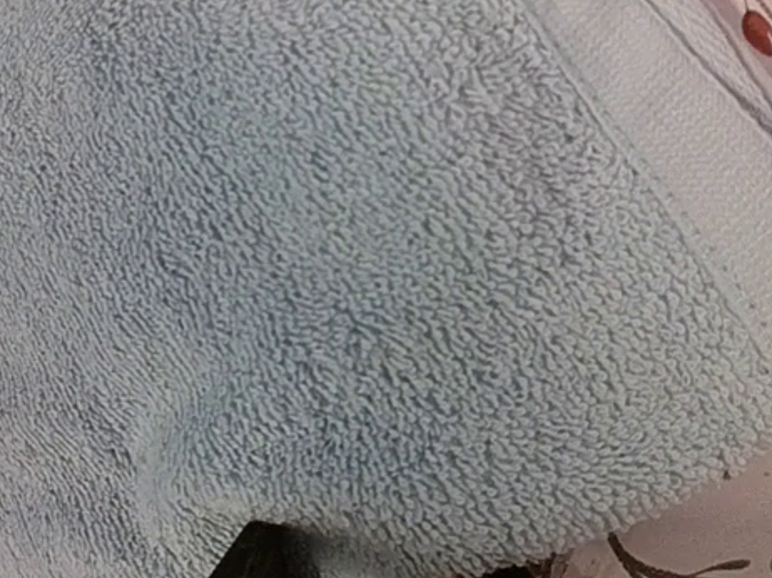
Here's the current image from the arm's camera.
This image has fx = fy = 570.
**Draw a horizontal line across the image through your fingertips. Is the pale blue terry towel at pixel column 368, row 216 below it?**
No.

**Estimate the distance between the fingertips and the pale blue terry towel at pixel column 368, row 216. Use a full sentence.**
The distance separating the pale blue terry towel at pixel column 368, row 216 from the fingertips is 58 mm.

